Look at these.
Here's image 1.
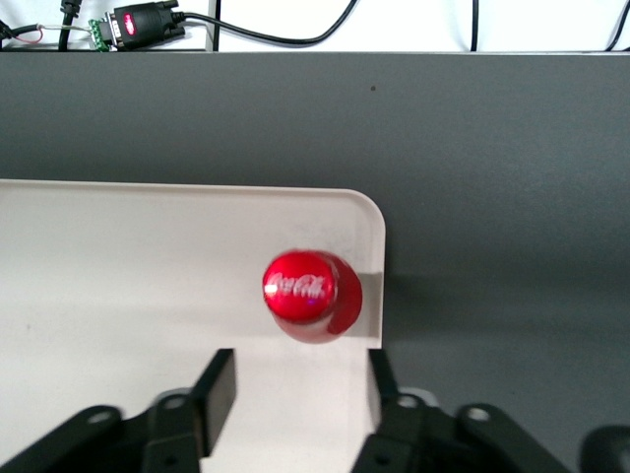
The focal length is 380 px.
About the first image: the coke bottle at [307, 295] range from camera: 19 cm
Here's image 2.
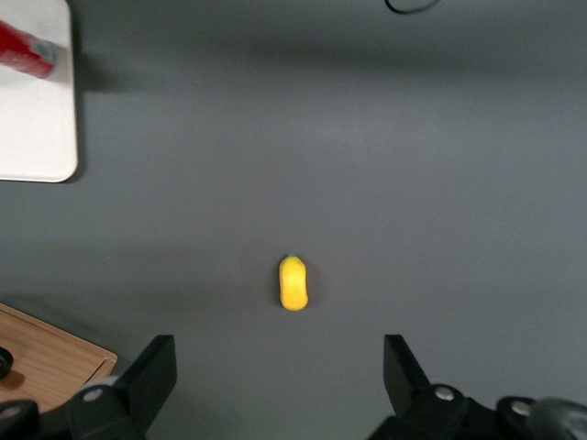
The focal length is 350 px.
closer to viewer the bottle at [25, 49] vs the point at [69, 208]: The bottle at [25, 49]
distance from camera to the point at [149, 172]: 53 cm
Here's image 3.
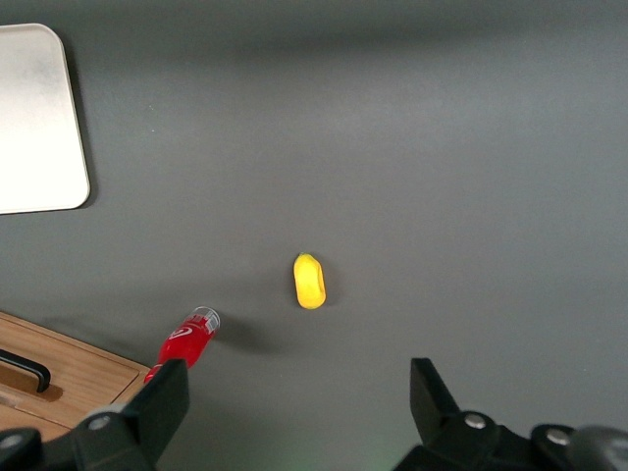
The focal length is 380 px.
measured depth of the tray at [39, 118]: 57 cm
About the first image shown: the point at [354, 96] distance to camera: 33 cm
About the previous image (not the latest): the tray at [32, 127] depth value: 51 cm
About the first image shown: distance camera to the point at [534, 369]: 30 cm
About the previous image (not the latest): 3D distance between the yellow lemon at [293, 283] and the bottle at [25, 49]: 46 cm
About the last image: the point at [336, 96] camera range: 56 cm
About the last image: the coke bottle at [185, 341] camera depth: 52 cm
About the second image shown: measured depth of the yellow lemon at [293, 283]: 53 cm
